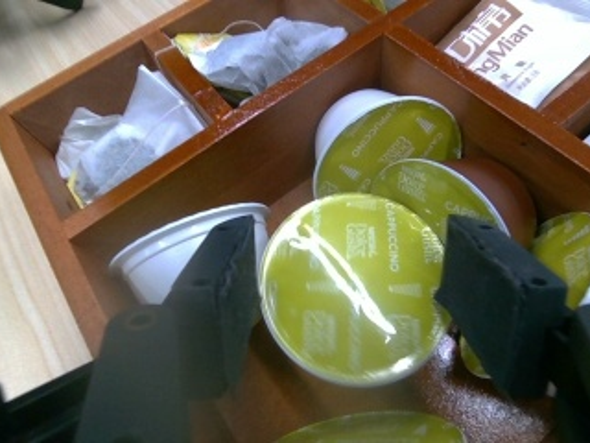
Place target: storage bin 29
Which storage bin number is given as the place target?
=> bin 29
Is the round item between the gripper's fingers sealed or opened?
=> sealed
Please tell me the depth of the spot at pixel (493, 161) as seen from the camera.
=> 0.120 m
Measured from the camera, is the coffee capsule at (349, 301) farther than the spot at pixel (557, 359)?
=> yes
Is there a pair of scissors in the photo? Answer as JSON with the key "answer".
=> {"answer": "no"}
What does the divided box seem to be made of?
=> wood
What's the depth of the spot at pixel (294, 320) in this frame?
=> 0.090 m
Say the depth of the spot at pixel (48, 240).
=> 0.115 m
